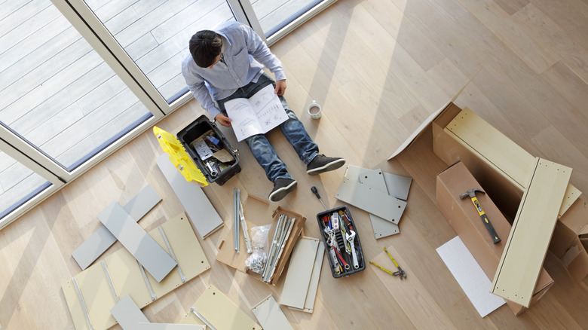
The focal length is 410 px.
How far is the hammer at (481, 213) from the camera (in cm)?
187.3
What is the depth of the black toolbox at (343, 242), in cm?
225.2
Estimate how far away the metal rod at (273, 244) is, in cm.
230.7
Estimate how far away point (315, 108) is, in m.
2.580
